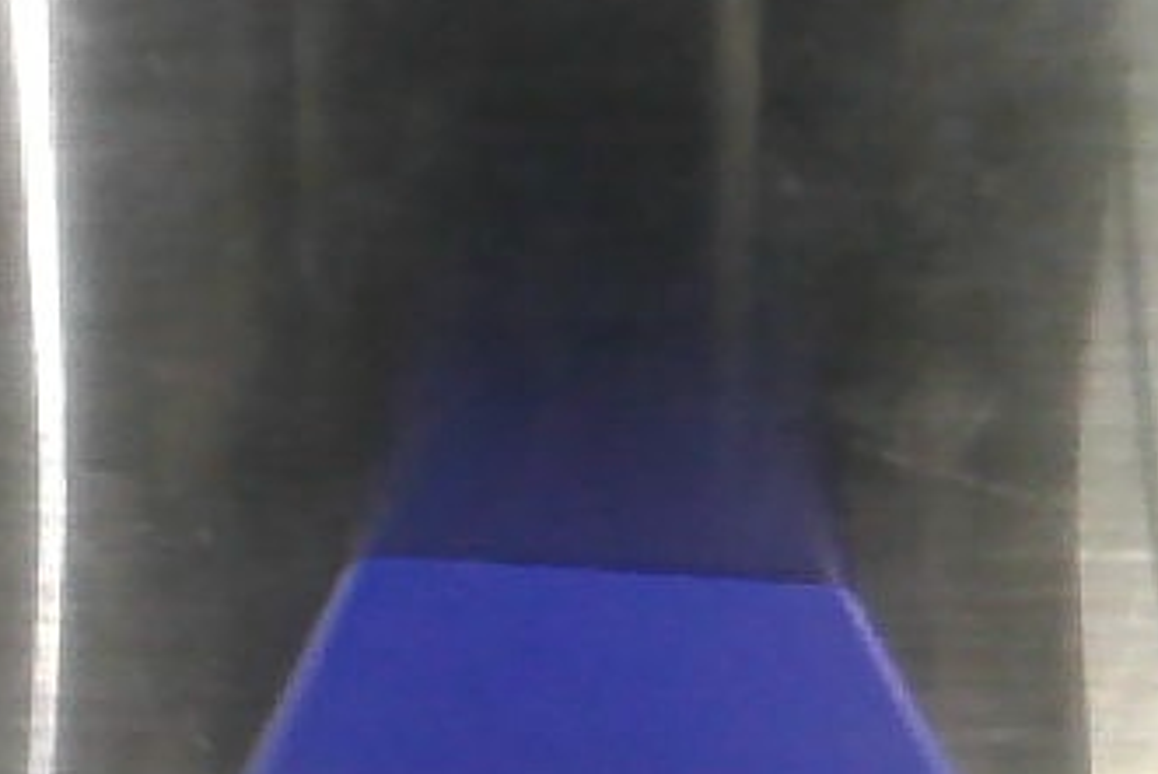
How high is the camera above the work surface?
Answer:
Approx. 14.7 centimetres
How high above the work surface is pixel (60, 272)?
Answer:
Approx. 0.0 centimetres
